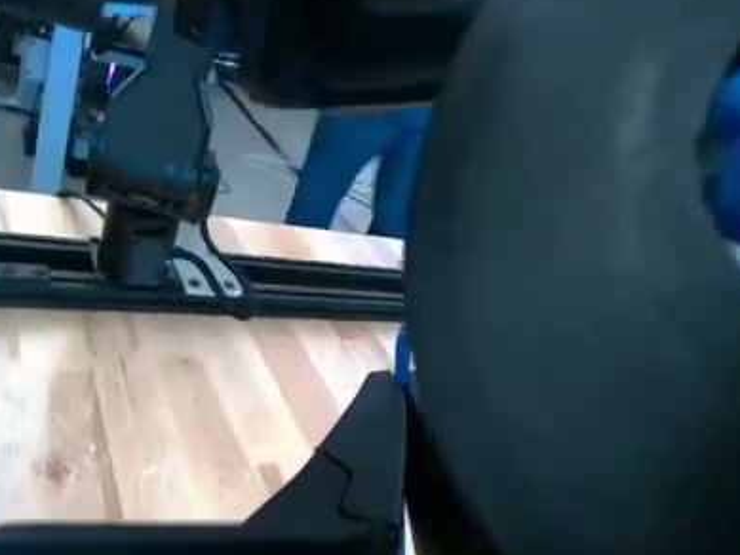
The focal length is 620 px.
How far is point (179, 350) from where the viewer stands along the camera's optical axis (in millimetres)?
461

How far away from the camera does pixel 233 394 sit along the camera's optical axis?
44.2cm

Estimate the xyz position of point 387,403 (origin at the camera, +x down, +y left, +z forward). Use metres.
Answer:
(0.018, -0.002, 0.087)

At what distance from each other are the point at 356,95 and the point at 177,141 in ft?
1.197

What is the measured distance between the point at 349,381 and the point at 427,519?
437mm

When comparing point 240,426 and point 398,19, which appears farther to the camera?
point 240,426

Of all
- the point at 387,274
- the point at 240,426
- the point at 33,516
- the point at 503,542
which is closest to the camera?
the point at 503,542

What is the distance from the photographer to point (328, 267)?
650 mm

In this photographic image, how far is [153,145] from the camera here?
0.428 m

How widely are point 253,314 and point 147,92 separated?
0.204 m

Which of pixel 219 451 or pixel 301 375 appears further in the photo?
pixel 301 375

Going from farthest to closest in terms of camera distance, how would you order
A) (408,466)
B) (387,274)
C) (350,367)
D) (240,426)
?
(387,274)
(350,367)
(240,426)
(408,466)

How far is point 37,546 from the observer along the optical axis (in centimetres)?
3.3

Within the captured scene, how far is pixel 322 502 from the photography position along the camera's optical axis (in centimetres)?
6.0

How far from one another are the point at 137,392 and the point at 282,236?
320 mm

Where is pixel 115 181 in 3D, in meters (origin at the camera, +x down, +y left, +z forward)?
(-0.069, 0.183, 0.432)

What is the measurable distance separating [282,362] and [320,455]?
435 mm

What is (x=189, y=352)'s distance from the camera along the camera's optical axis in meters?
0.463

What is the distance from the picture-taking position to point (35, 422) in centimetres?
35.0

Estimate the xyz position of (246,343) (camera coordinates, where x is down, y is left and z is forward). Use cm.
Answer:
(5.4, 10.2, 50.1)

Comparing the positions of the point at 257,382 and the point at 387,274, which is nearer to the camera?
the point at 257,382

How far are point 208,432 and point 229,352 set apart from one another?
0.304 feet

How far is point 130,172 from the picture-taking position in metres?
0.430
